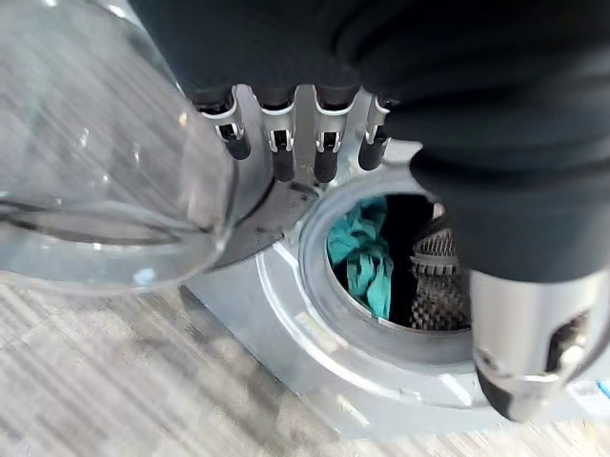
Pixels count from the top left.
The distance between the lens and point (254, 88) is 10 centimeters.
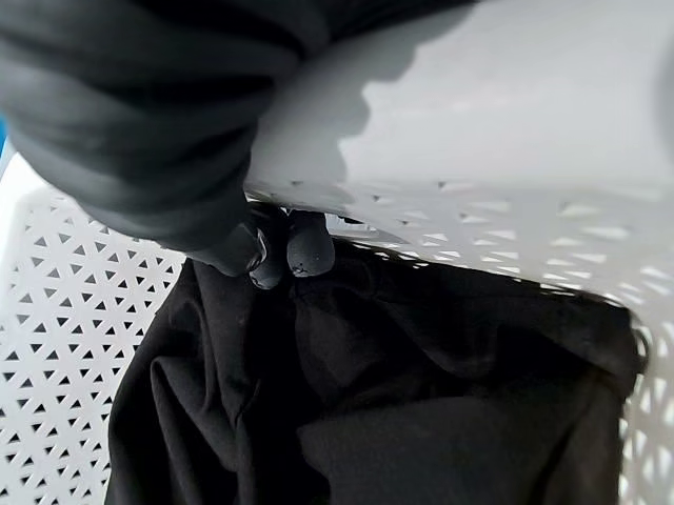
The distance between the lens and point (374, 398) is 12 centimeters.
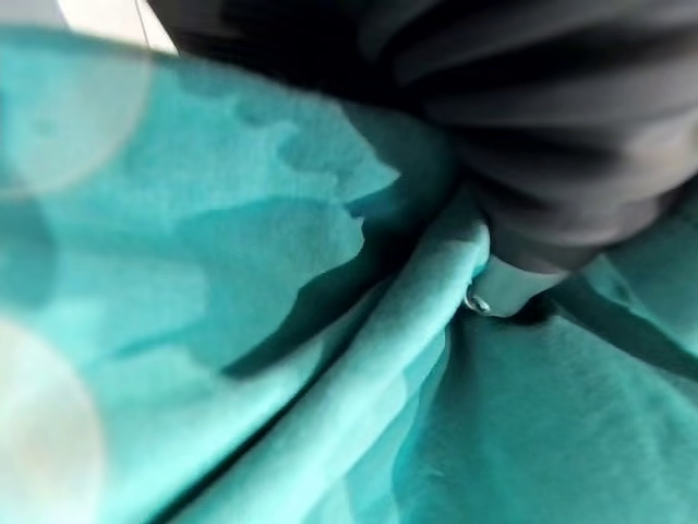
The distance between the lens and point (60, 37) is 7 centimeters.
